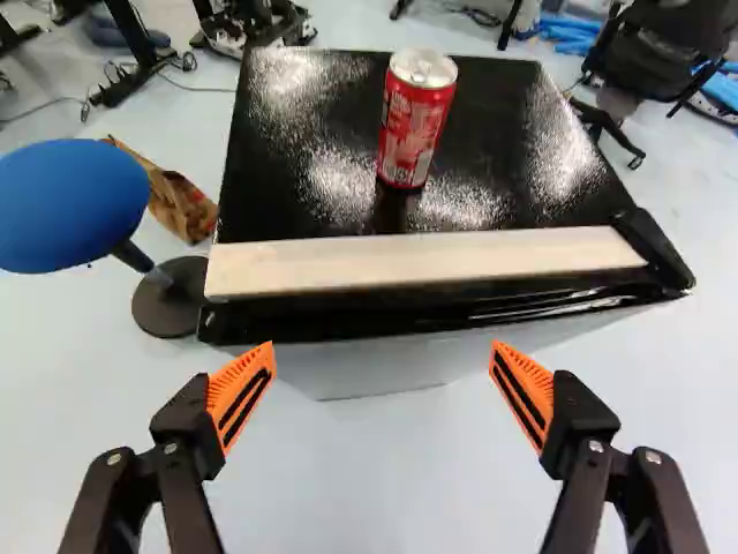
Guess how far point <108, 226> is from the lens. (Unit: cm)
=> 50.6
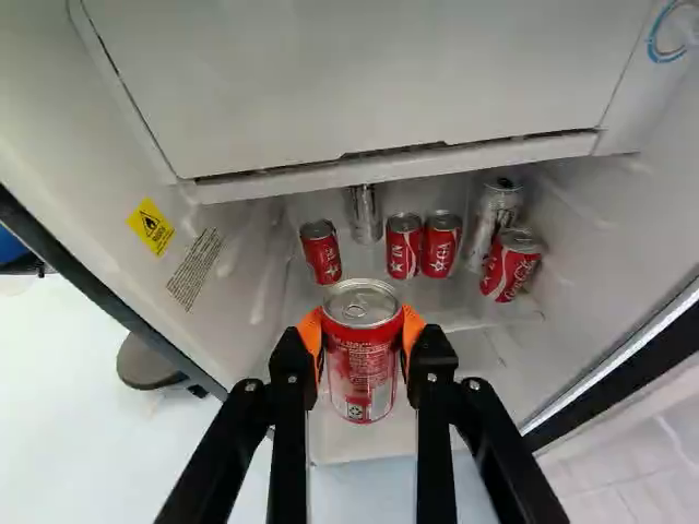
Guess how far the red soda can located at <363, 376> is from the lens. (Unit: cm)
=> 17.4
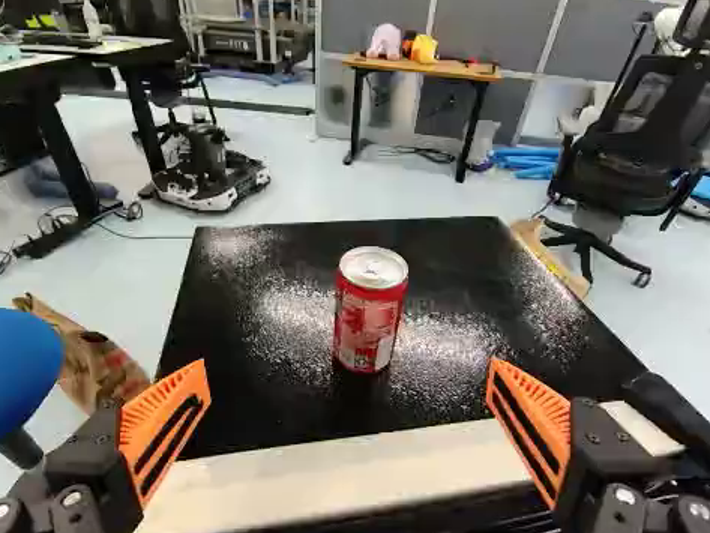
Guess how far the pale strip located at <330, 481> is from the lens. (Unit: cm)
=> 24.5
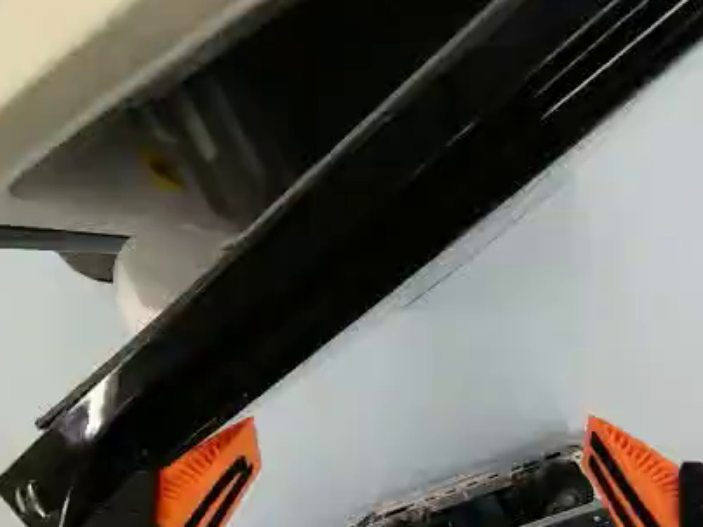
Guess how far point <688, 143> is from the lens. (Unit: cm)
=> 77.2
